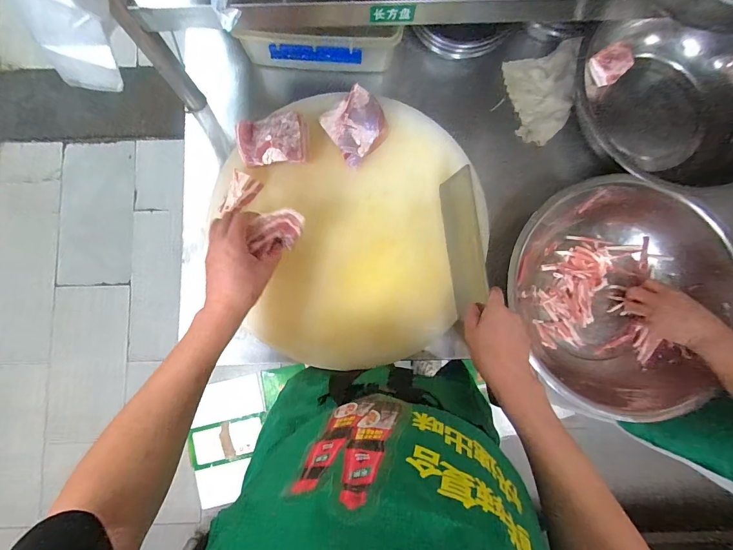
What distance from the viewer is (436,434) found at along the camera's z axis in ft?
1.124

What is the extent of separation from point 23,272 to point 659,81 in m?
2.105

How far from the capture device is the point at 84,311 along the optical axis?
149.4 cm

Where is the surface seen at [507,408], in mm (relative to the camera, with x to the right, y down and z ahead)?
(165, 157, 432)

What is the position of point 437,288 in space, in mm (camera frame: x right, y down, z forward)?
(117, 22, 605)

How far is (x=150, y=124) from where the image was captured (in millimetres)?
1636

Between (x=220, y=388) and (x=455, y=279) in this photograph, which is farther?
(x=220, y=388)

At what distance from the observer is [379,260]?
61.5 centimetres

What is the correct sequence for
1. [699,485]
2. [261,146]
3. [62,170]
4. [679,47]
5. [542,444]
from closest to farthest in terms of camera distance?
[542,444], [261,146], [679,47], [699,485], [62,170]

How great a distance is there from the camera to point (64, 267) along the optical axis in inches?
58.44

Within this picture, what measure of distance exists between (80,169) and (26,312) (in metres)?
0.607

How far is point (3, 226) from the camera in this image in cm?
143.4

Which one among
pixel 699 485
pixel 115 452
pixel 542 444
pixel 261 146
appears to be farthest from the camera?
pixel 699 485

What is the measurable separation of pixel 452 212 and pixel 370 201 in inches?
5.32

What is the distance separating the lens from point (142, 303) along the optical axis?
60.02 inches

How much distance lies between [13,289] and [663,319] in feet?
6.790

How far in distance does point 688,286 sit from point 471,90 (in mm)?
552

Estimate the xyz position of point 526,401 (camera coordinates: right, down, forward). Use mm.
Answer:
(185, 146, 425)

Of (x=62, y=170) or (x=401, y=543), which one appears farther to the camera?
(x=62, y=170)

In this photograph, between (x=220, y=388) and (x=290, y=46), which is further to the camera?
(x=220, y=388)

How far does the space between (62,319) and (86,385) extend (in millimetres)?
280

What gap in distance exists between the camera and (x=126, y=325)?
1.506 meters

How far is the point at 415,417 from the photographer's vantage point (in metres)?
0.362
